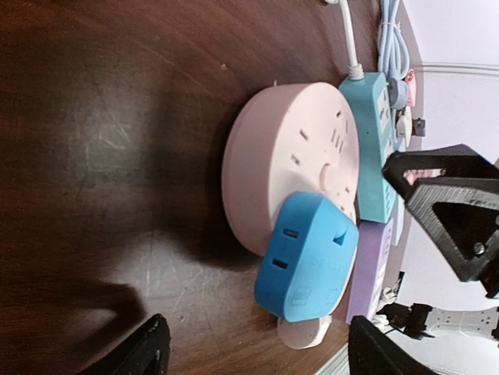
Tool tip up/down in camera frame to the blue blocky plastic plug near (308, 262) = Up.
the round pale-pink plastic socket near (293, 167) distance from fingertips = 0.069 m.
tool tip to the blue blocky plastic plug near (308, 262) along axis = 0.018 m.
